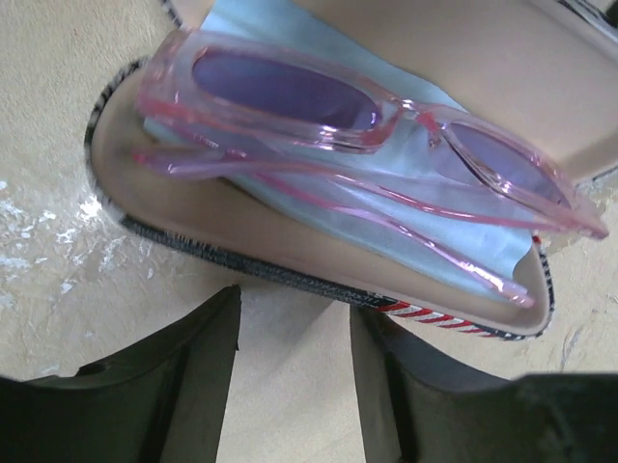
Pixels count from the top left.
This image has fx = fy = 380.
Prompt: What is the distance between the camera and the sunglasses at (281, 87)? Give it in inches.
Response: Around 4.3 in

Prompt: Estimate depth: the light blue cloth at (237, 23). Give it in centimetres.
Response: Around 11.3 cm

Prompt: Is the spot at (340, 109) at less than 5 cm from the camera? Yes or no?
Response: No

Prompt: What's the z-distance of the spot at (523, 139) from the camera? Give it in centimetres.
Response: Around 12.9 cm

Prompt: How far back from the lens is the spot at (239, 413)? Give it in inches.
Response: Around 6.9 in

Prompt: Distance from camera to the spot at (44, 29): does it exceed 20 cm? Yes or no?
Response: No

